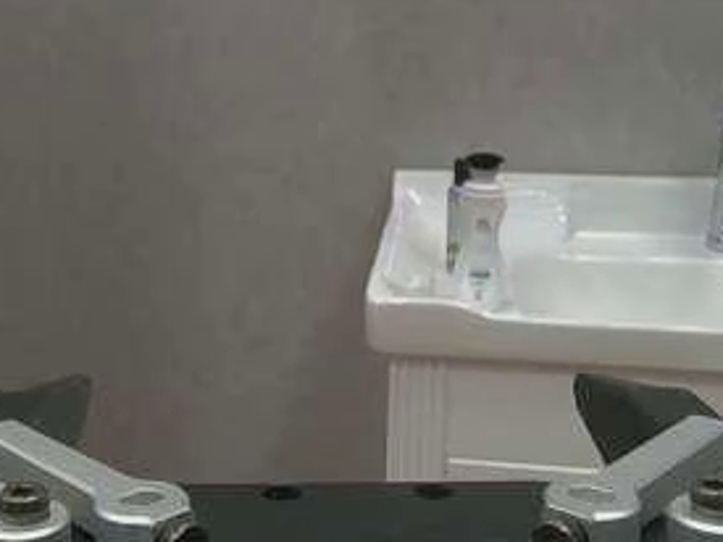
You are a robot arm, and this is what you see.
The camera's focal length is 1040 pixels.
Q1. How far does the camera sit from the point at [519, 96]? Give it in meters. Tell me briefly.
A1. Close to 1.28 meters.

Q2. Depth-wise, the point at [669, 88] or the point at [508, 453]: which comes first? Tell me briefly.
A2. The point at [508, 453], I think.

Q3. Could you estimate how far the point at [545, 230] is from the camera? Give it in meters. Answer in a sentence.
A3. The camera is 1.26 meters from the point at [545, 230].

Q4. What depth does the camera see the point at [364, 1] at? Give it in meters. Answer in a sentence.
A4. That's 1.26 meters.

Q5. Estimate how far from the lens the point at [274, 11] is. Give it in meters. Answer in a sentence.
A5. I'd say 1.27 meters.

